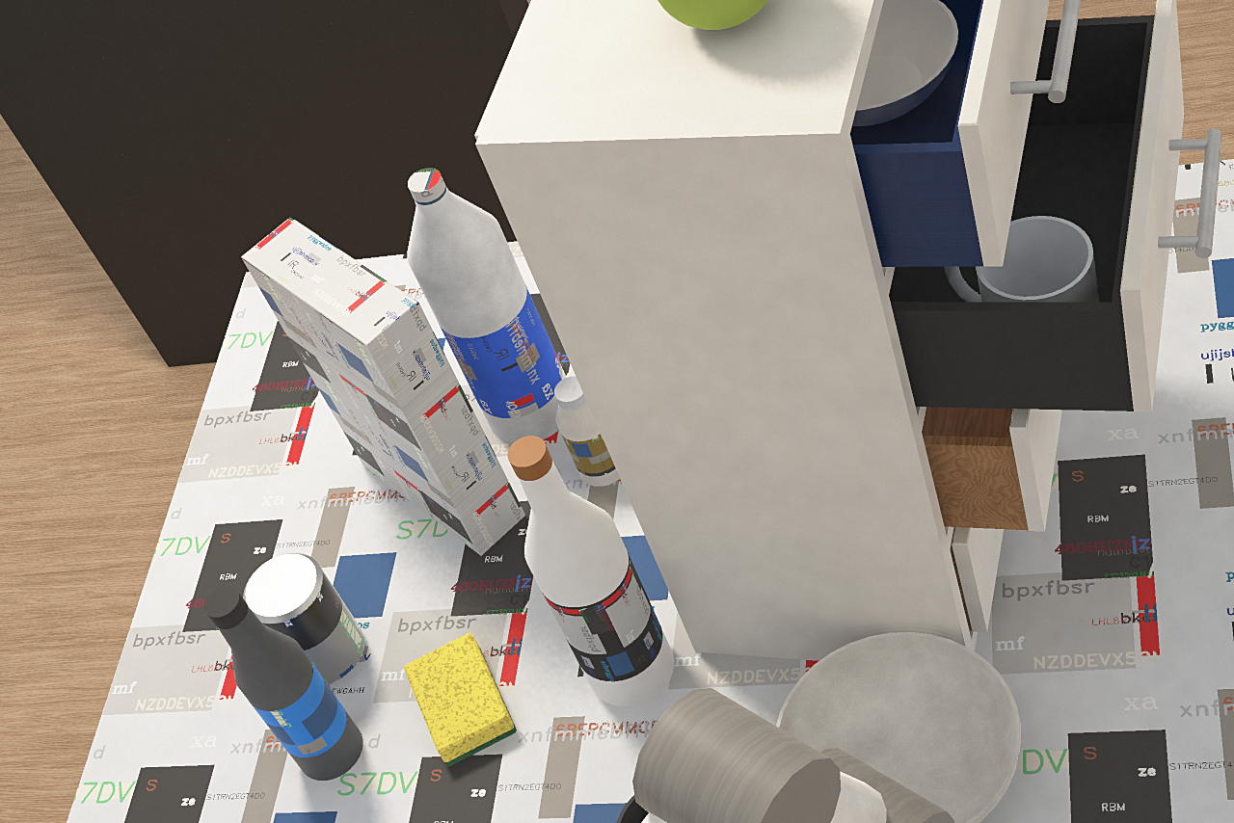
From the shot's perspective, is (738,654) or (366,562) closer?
(738,654)

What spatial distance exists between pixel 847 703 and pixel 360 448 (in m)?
0.566

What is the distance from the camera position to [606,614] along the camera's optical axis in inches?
60.52

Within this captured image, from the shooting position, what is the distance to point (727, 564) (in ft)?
5.024

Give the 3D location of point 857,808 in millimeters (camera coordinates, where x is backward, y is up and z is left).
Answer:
(-1203, -247, -150)

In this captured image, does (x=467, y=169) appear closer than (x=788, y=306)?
No

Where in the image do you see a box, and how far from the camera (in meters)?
[386, 383], 1.606 meters

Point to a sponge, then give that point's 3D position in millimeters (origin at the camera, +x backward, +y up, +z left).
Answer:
[459,700], at (-1653, -247, 135)

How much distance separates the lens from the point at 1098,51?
1437 millimetres

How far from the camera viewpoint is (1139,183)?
127.2 cm

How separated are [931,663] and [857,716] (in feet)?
0.242

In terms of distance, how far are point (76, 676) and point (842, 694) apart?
160.3cm

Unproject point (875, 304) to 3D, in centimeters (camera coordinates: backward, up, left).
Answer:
(-124.7, 6.9, -16.7)

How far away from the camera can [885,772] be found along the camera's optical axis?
4.999ft

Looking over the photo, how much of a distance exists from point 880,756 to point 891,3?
0.587m

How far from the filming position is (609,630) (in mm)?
1552

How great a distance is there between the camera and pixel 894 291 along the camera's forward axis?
1.436 metres

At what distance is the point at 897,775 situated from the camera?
151.9cm
